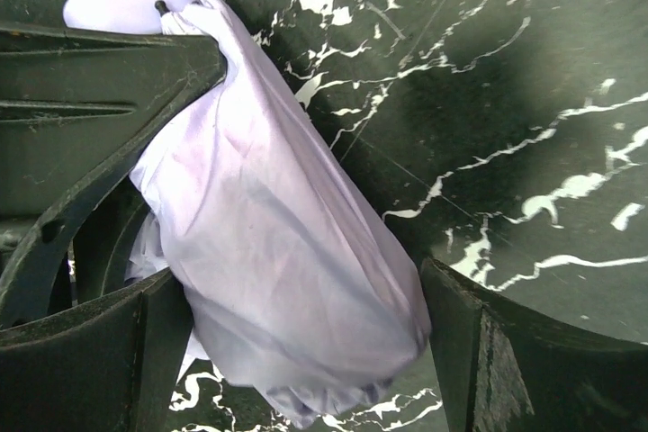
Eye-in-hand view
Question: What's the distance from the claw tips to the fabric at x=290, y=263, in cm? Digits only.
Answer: 3.4

